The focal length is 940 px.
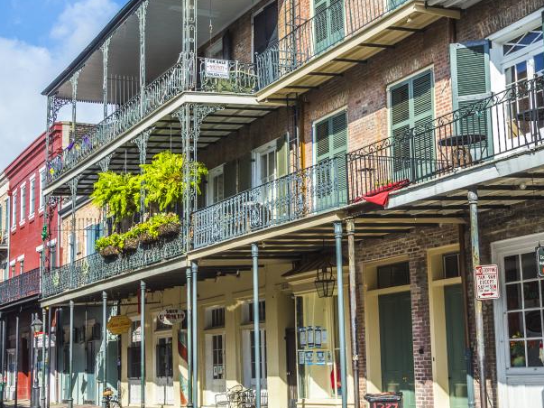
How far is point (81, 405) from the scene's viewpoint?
105 ft

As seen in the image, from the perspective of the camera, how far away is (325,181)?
17.7 m

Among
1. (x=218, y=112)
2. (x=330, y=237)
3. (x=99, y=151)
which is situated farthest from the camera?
(x=99, y=151)

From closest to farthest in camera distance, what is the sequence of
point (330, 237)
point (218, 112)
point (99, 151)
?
point (330, 237), point (218, 112), point (99, 151)

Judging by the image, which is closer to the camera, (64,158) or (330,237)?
(330,237)

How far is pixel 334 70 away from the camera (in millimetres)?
18125

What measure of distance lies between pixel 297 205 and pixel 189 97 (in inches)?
158

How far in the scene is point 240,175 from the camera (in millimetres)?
22467

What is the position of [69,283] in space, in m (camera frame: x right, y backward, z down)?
(-6.02, -28.02, 2.36)

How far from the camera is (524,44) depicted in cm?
1406

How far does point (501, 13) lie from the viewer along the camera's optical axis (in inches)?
564

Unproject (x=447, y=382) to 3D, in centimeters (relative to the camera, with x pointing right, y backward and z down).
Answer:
(297, -1582, 300)

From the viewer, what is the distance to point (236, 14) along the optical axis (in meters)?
22.7

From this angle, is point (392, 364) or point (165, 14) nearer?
point (392, 364)

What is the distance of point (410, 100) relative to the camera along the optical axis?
1625 cm

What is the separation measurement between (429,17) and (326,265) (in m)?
5.41

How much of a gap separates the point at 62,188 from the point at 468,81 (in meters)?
17.6

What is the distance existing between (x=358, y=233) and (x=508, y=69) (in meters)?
3.89

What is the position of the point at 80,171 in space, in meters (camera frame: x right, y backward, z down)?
(-5.40, -26.61, -0.91)

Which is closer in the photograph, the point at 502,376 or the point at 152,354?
the point at 502,376

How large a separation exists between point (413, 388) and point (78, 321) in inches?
801

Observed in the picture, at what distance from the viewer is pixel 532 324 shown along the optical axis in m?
14.0

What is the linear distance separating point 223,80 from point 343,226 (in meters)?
6.65
